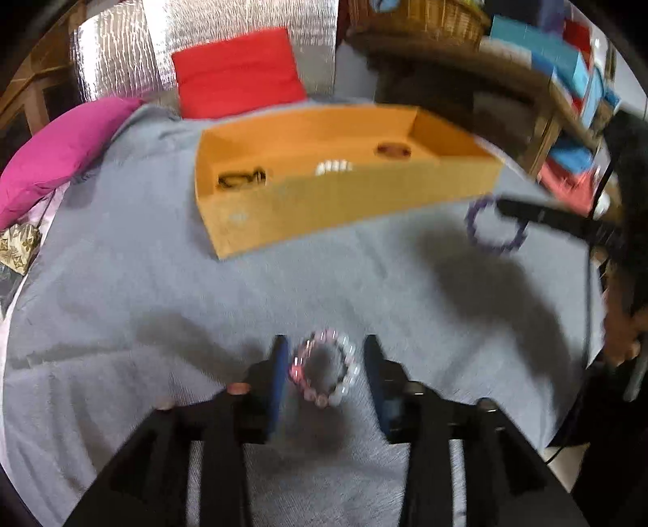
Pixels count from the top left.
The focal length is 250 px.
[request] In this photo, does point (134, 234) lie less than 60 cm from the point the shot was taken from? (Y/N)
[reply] Y
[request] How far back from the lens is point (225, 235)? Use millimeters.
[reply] roughly 186 mm
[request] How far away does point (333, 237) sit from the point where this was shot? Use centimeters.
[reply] roughly 22.2 cm
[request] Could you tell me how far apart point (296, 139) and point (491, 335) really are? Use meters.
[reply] roughly 0.352 m
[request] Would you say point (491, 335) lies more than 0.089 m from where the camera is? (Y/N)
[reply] Y
